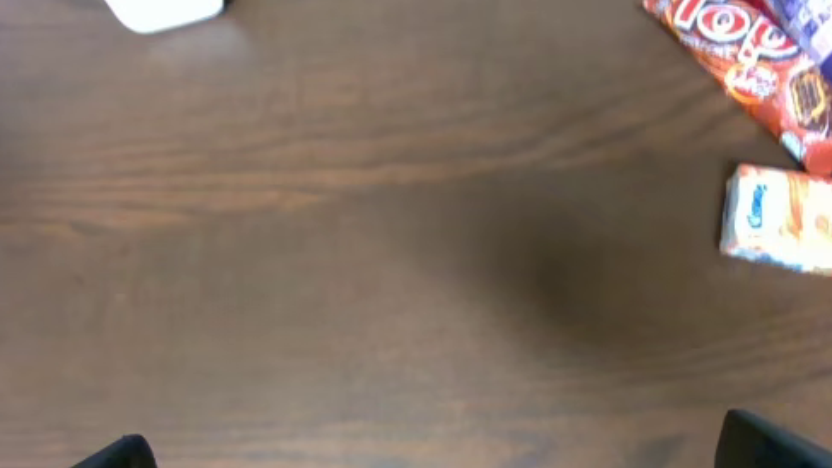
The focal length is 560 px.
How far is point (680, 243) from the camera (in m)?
0.345
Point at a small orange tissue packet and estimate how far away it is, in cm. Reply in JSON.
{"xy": [796, 214], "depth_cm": 31.1}
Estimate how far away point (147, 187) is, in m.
0.412
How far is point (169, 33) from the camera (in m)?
0.463
